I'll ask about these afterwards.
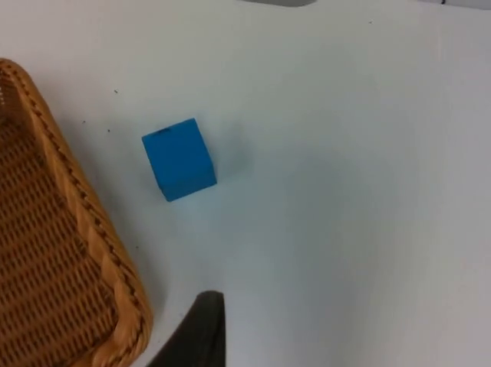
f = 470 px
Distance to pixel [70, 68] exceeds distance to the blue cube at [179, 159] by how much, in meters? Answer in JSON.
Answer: {"estimate_m": 0.091}
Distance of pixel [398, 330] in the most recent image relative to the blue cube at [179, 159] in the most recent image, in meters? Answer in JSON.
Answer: {"estimate_m": 0.236}
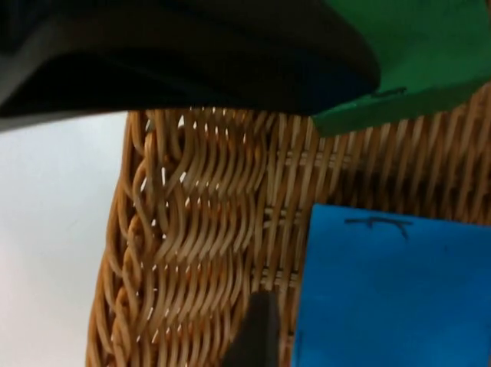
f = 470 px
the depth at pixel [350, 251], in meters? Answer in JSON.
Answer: {"estimate_m": 0.132}
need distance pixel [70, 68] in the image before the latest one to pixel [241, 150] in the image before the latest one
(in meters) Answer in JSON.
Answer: {"estimate_m": 0.201}
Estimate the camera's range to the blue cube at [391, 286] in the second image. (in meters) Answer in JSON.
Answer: {"estimate_m": 0.129}
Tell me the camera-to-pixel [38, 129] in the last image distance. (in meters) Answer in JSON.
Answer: {"estimate_m": 0.227}
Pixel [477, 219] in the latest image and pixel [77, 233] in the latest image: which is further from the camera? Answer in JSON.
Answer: {"estimate": "pixel [77, 233] in the latest image"}
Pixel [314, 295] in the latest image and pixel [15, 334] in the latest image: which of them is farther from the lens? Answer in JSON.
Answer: {"estimate": "pixel [15, 334] in the latest image"}
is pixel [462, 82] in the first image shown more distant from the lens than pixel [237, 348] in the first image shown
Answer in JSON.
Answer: {"estimate": true}
